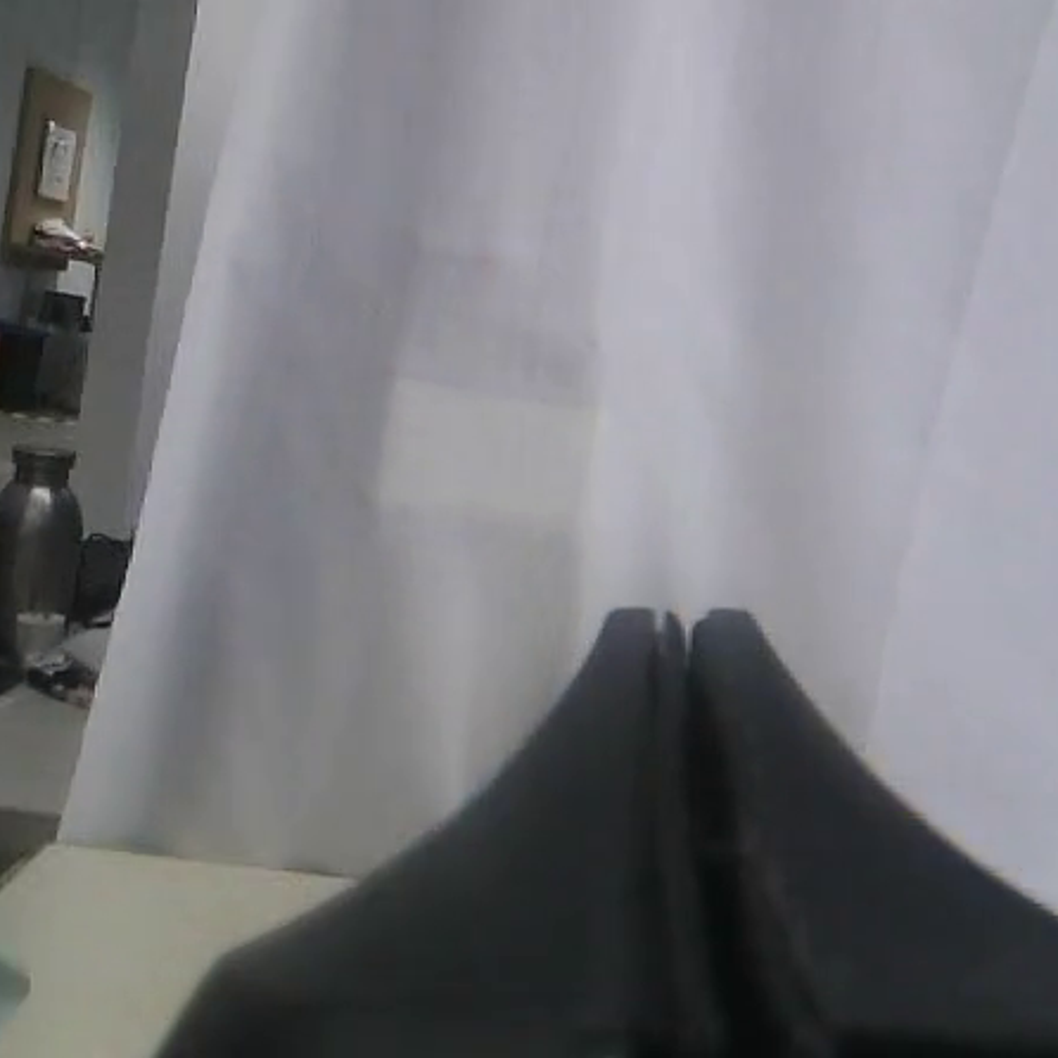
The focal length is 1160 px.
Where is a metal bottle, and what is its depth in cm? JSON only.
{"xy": [27, 577], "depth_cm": 96.3}
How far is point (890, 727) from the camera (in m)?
0.694
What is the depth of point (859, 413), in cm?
68.5
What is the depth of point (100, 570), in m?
1.046
